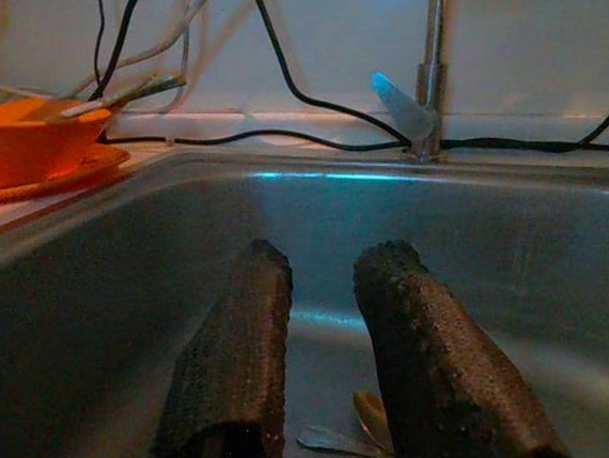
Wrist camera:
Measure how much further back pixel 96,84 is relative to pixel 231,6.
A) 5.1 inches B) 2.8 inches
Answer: B
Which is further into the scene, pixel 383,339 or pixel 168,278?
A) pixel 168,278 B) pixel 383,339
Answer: A
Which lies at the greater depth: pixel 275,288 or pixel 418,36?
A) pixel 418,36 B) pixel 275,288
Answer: A
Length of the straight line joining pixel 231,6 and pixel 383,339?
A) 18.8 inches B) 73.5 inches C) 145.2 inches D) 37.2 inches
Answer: A
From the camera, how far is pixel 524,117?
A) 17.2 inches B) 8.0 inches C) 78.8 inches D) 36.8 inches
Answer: A
